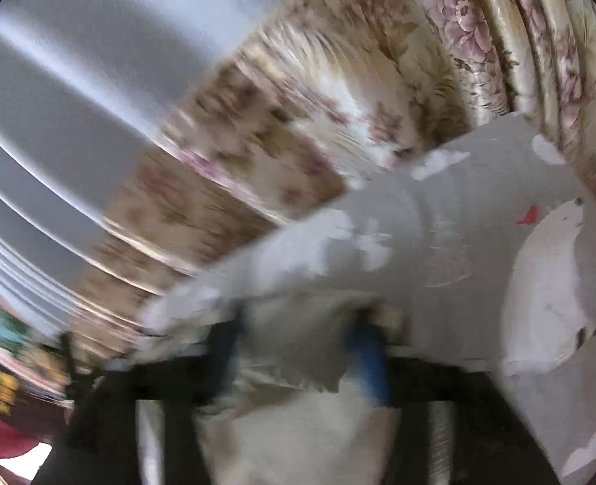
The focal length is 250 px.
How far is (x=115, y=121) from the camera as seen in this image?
0.339 metres

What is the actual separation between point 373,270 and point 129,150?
0.471 metres

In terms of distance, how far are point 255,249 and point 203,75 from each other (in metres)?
0.305

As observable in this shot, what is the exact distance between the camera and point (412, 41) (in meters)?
0.223

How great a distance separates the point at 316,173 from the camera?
18.12 inches

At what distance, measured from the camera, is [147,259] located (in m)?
0.611

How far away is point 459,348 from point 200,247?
50.4 cm

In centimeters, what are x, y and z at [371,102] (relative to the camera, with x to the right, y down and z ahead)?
(9.0, -16.9, 26.5)

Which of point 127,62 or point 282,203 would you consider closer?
point 127,62

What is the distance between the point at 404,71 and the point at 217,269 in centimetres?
48.8

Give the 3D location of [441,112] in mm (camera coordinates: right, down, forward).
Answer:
(214, -191, 294)

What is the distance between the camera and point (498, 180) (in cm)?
19.8

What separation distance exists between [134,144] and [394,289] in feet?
1.625

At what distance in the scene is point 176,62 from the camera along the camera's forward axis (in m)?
0.266

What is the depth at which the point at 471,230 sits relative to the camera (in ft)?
0.670

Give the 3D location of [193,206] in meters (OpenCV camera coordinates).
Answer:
(-0.223, -0.075, 0.503)

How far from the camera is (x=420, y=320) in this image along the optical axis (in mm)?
203

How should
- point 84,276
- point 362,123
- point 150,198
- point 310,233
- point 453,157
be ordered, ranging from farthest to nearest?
point 84,276 > point 150,198 > point 310,233 > point 362,123 > point 453,157

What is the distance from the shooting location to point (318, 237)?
35.3 cm

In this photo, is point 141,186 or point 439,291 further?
point 141,186

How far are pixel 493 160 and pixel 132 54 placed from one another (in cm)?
49.6

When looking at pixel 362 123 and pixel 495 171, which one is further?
pixel 362 123

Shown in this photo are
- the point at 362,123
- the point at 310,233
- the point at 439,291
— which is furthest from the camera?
the point at 310,233
